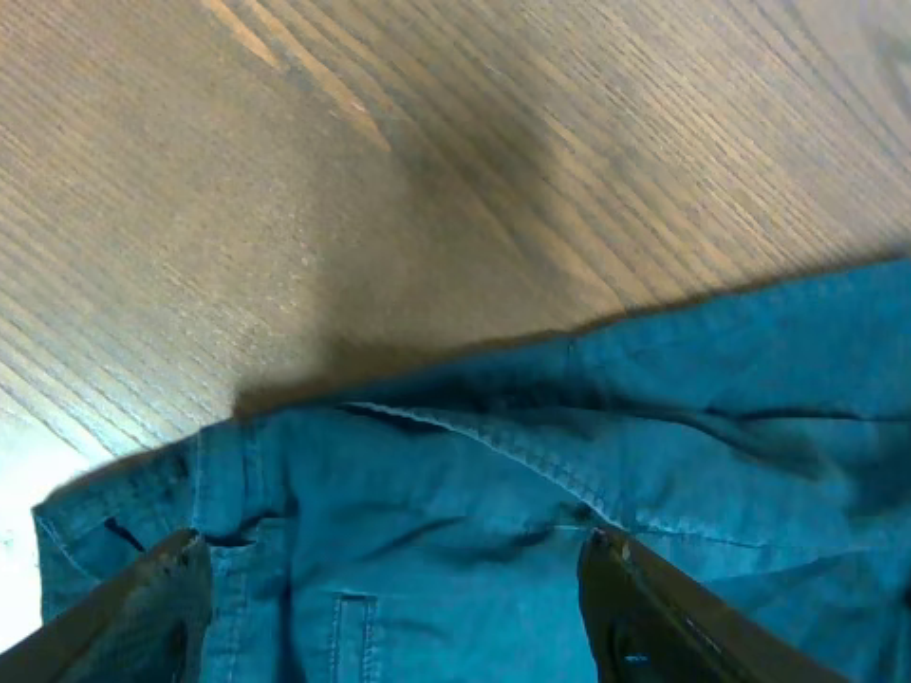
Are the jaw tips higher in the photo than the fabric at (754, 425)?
No
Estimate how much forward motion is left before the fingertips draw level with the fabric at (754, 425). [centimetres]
Approx. 18.4 centimetres
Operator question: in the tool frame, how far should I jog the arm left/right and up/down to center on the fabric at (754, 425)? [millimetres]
177 millimetres to the right, 99 millimetres down
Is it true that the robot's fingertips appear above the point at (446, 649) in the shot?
Yes
